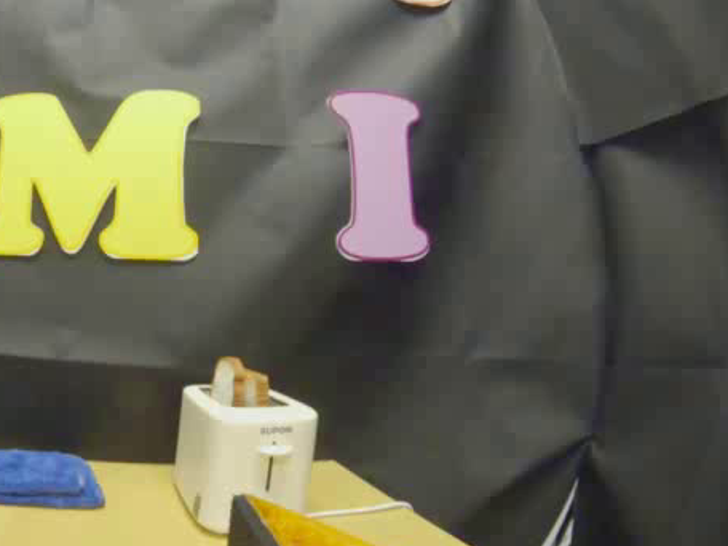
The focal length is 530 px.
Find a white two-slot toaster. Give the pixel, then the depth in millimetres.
(246, 457), 506 millimetres
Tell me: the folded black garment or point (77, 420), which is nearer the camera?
not in view
